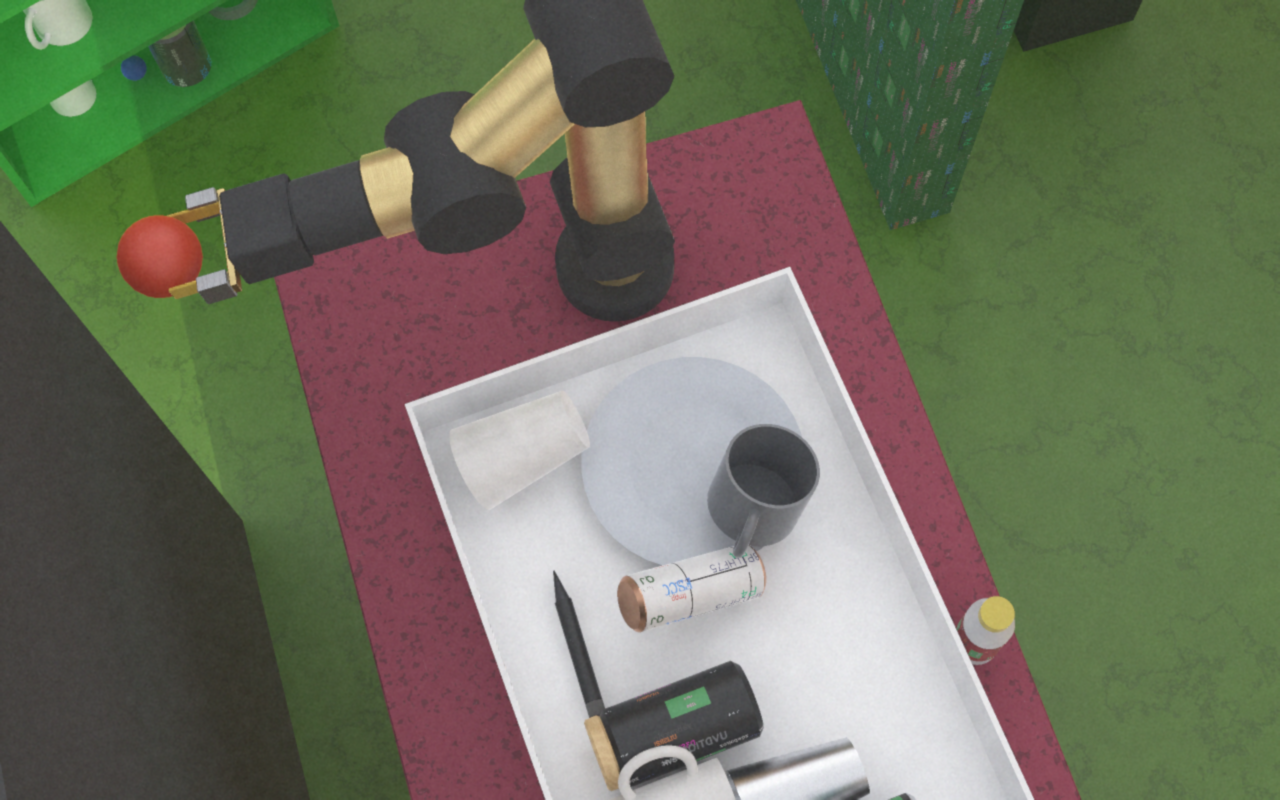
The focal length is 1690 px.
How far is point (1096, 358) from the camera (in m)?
2.566
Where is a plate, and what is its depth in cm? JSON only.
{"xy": [671, 452], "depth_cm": 167.3}
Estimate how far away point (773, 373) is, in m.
1.705
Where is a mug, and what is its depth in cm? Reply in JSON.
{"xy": [677, 784], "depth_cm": 150.3}
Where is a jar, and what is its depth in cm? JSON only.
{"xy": [678, 720], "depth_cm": 150.9}
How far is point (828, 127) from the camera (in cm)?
271.3
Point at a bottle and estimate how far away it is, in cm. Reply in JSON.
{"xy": [986, 628], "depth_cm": 150.5}
